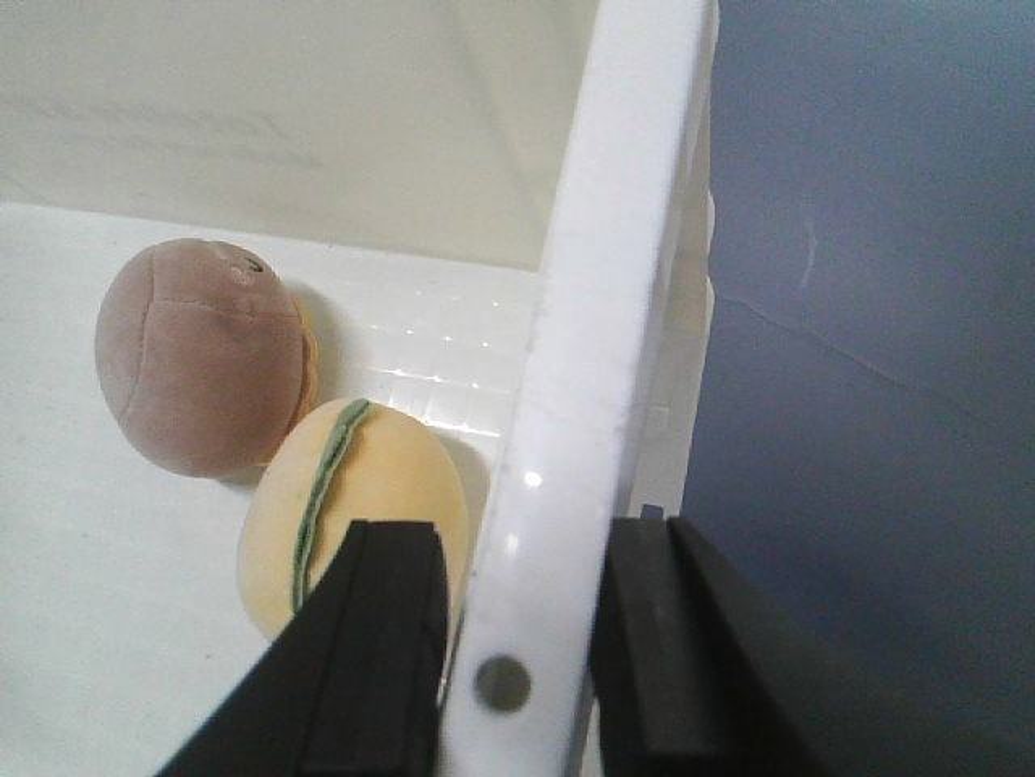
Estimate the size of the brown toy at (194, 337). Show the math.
Real span ≈ 9.3 cm
Edge pixels: (152, 246), (253, 463)
Span in pixels = √((253 - 152)² + (463 - 246)²) = 239 px
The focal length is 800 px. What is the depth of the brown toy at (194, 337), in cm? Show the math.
Depth = focal length · real span / span in pixels = 800 · 9.3 / 239 = 31.1 cm
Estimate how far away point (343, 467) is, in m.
0.265
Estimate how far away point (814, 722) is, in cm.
6.6
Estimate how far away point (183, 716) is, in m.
0.324
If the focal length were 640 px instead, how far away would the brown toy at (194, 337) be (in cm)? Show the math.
Depth = focal length · real span / span in pixels = 640 · 9.3 / 239 = 24.9 cm
